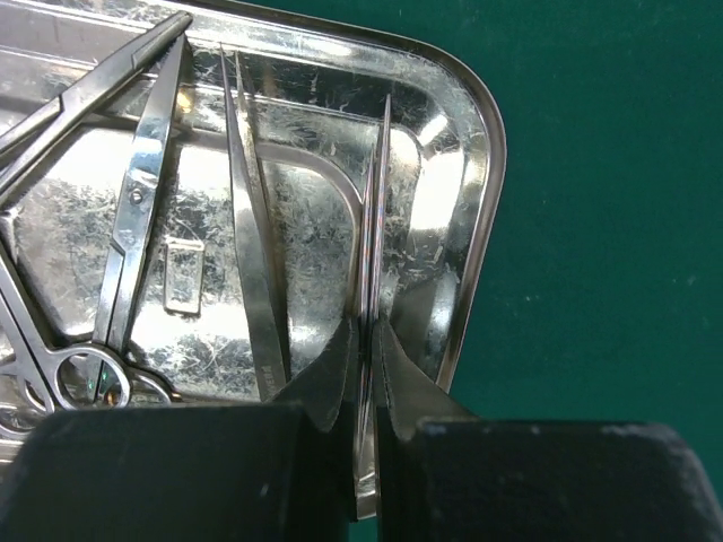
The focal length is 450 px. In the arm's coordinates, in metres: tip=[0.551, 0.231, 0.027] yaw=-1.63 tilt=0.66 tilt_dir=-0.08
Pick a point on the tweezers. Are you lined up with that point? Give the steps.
Tweezers: at (254, 245)
Going straight down, the gripper lands at: (366, 327)
Gap right in the picture ≈ -0.036 m
Gap up in the picture ≈ 0.030 m
Picture right, in the arm's axes = (cos(yaw), sin(yaw)) = (cos(-1.63), sin(-1.63)) = (-0.059, -0.998)
Picture up, in the arm's axes = (-sin(yaw), cos(yaw)) = (0.998, -0.059)
Move = gap right * picture right + gap up * picture up = -0.036 * (-0.059, -0.998) + 0.030 * (0.998, -0.059) = (0.032, 0.034) m
Goal = tip + move = (0.551, 0.231) + (0.032, 0.034) = (0.583, 0.265) m
Length of the move = sqrt(0.032^2 + 0.034^2) = 0.047 m
Lined up (within 0.02 m)? 0.047 >= 0.02, so no
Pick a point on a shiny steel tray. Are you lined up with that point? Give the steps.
Shiny steel tray: at (322, 76)
Going straight down, the gripper lands at: (366, 327)
Gap right in the picture ≈ -0.014 m
Gap up in the picture ≈ 0.079 m
Picture right, in the arm's axes = (cos(yaw), sin(yaw)) = (cos(-1.63), sin(-1.63)) = (-0.059, -0.998)
Picture up, in the arm's axes = (-sin(yaw), cos(yaw)) = (0.998, -0.059)
Move = gap right * picture right + gap up * picture up = -0.014 * (-0.059, -0.998) + 0.079 * (0.998, -0.059) = (0.080, 0.009) m
Goal = tip + move = (0.551, 0.231) + (0.080, 0.009) = (0.631, 0.240) m
Length of the move = sqrt(0.080^2 + 0.009^2) = 0.081 m
Lined up (within 0.02 m)? 0.081 >= 0.02, so no
